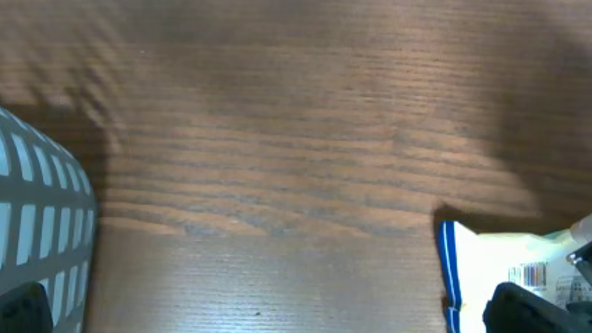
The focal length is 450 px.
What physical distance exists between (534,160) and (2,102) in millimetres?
401

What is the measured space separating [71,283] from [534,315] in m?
0.251

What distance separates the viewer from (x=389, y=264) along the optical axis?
1.087 feet

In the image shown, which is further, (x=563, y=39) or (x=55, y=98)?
(x=563, y=39)

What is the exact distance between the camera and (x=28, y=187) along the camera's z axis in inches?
7.49

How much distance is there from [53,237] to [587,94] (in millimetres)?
380

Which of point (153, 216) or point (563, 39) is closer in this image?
point (153, 216)

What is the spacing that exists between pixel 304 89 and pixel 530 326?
0.910ft

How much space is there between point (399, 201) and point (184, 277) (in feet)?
0.538

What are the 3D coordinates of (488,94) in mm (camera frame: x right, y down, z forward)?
(145, -55, 351)

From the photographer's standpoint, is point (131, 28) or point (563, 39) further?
point (563, 39)

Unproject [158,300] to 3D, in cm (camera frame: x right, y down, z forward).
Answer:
(-9.8, 9.4, 31.6)

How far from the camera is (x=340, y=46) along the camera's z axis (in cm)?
34.7

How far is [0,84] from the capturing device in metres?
0.325

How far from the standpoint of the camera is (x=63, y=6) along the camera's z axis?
33.4cm

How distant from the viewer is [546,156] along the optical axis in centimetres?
34.9

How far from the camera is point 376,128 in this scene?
0.342 m

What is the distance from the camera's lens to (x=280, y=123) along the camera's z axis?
1.105ft

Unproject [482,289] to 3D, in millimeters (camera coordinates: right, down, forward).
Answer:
(130, 86, 330)

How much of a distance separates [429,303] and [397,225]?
0.058 m

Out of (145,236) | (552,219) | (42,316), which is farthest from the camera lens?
(552,219)

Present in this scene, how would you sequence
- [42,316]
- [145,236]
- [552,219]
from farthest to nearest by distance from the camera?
[552,219], [145,236], [42,316]

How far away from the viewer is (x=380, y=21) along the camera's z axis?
35.1 centimetres
